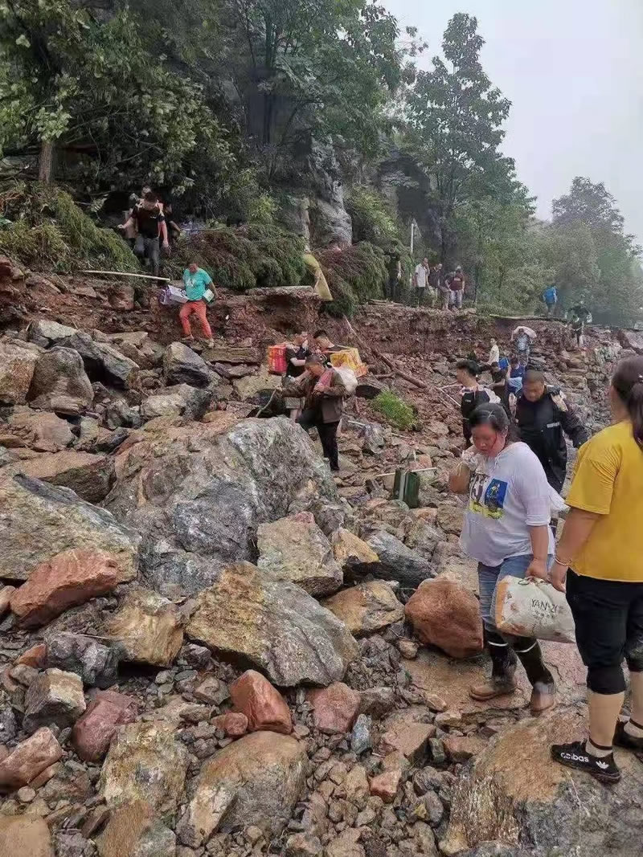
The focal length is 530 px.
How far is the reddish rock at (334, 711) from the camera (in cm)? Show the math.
Edges: (335, 682), (334, 734)
True span: about 28.7 cm
Span in the image = sqrt((335 - 334)^2 + (734 - 682)^2) = 52 px
Distance from the camera = focal length * true span / span in the image = 530 * 28.7 / 52 = 292.5 cm
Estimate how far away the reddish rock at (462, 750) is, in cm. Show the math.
Edges: (442, 740), (485, 744)
True span: about 23.0 cm
Span in the image = sqrt((485 - 442)^2 + (744 - 740)^2) = 43 px
Distance from the camera = focal length * true span / span in the image = 530 * 23.0 / 43 = 283.5 cm
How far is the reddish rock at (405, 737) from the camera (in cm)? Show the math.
Edges: (385, 724), (429, 740)
True span: about 25.1 cm
Span in the image = sqrt((429 - 385)^2 + (740 - 724)^2) = 47 px
Distance from the camera = focal length * true span / span in the image = 530 * 25.1 / 47 = 283.0 cm
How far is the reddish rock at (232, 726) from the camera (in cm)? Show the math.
Edges: (211, 721), (248, 721)
True span: about 18.8 cm
Span in the image = 248 - 211 = 37 px
Distance from the camera = focal length * true span / span in the image = 530 * 18.8 / 37 = 269.3 cm
